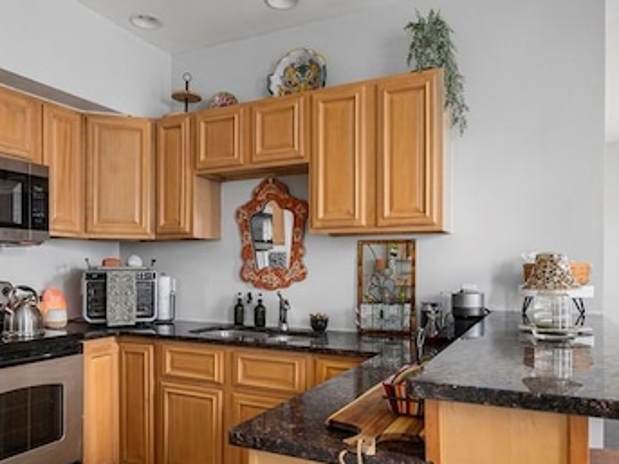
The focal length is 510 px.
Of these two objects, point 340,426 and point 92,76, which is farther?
point 92,76

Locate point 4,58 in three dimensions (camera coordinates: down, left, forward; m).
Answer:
(-0.89, 1.57, 2.58)

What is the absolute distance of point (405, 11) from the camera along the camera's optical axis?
309 centimetres

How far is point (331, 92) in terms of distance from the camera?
2.85 m

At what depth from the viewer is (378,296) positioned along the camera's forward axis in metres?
3.01

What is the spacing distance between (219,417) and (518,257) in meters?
1.80

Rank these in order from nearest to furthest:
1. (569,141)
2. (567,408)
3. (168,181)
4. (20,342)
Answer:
(567,408) < (20,342) < (569,141) < (168,181)

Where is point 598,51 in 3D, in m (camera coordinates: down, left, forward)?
(-0.87, -1.40, 2.67)

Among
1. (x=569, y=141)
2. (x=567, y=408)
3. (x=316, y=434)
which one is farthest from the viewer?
(x=569, y=141)

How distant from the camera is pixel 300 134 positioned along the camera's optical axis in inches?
115

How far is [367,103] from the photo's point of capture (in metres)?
2.78

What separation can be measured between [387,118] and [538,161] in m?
0.81

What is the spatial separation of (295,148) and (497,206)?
1.13m

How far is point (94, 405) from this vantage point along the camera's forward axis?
2.75 meters

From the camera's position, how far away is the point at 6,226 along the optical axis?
2.60 m

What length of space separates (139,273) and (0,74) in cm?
135

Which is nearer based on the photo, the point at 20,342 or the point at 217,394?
the point at 20,342

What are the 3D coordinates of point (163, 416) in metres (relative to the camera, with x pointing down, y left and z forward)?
(1.06, 0.85, 2.83)

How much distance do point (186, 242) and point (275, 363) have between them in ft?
4.46

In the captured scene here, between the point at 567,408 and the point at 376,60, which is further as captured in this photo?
the point at 376,60

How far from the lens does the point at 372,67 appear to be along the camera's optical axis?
10.3 ft

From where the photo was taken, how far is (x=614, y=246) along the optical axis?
6228 mm

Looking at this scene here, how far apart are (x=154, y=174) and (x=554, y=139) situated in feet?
7.75
